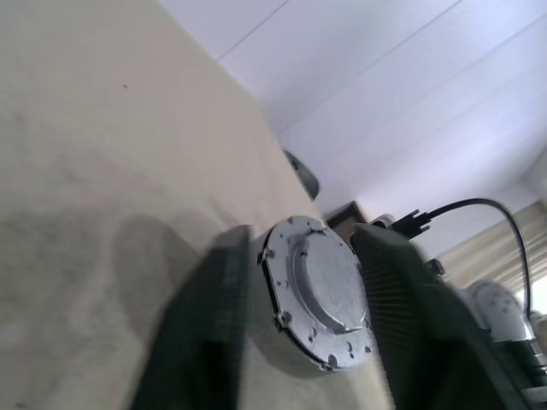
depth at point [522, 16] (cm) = 100.6
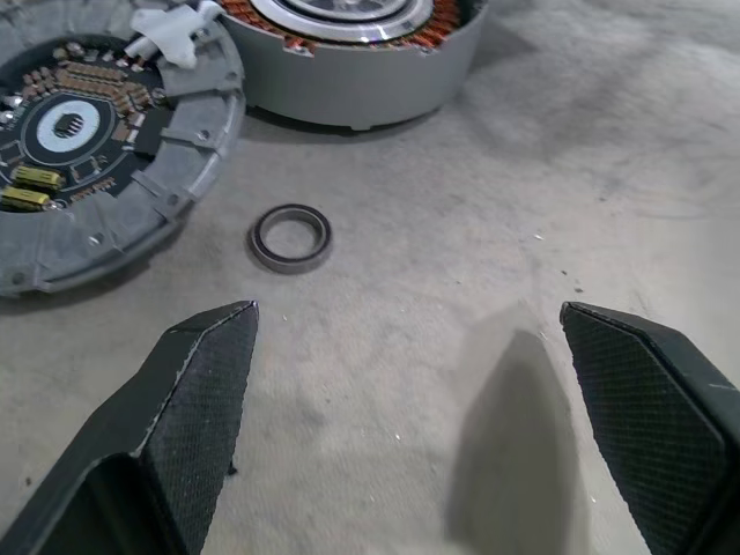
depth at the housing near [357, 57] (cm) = 11.8
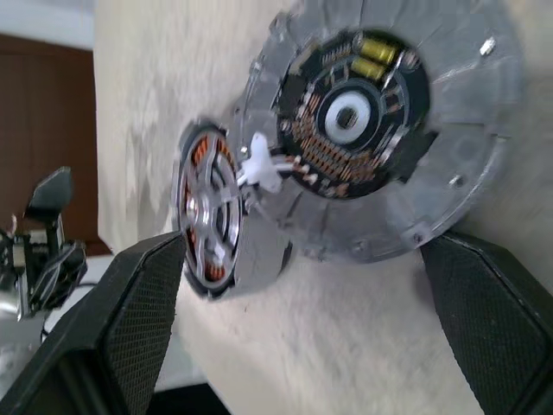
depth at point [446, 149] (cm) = 8.0
